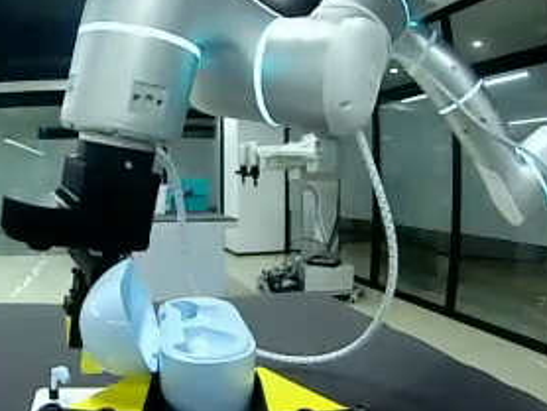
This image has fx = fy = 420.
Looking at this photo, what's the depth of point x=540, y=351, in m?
Approx. 1.85 m
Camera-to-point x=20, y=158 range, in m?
Approx. 4.34 m
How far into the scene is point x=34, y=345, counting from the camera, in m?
Approx. 0.47 m
